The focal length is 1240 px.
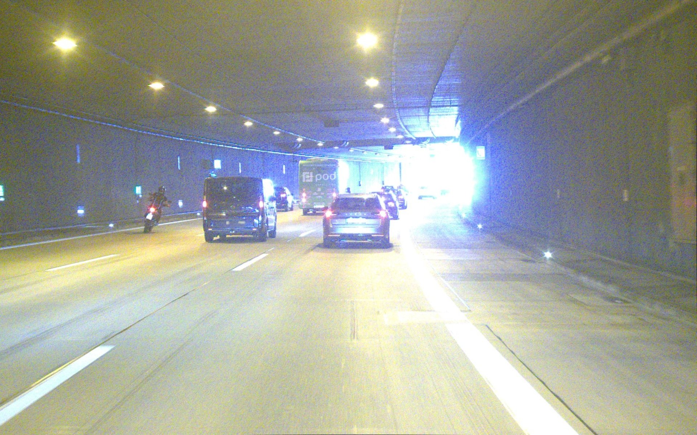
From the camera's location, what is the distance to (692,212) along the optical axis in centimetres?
1884

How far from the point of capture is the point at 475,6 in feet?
81.3

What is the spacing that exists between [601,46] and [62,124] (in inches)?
931

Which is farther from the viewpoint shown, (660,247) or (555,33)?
(555,33)

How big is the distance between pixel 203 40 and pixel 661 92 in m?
11.9

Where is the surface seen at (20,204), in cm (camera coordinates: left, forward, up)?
(1019, 3892, 27)

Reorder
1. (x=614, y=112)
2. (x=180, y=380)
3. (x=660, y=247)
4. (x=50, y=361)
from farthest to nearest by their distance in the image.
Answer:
(x=614, y=112)
(x=660, y=247)
(x=50, y=361)
(x=180, y=380)

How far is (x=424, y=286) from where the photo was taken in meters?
19.9

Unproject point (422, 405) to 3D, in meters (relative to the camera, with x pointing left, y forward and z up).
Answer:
(-0.55, 8.95, -1.38)

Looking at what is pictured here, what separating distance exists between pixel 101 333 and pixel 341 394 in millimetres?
4628

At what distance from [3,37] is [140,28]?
3213 millimetres

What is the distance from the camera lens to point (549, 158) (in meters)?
35.1

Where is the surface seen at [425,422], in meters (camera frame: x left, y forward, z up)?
(-0.52, 8.25, -1.38)

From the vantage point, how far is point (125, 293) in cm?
1829

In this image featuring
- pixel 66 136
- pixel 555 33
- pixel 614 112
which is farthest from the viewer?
pixel 66 136

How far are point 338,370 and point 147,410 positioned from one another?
7.69 ft

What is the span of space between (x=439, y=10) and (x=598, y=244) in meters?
6.33

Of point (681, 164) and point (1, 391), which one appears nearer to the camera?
point (1, 391)

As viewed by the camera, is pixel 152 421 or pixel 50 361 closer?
pixel 152 421

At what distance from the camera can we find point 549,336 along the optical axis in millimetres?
13241

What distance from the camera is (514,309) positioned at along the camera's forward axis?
53.5 feet

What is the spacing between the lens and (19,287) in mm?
19267

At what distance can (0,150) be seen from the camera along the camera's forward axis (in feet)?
122
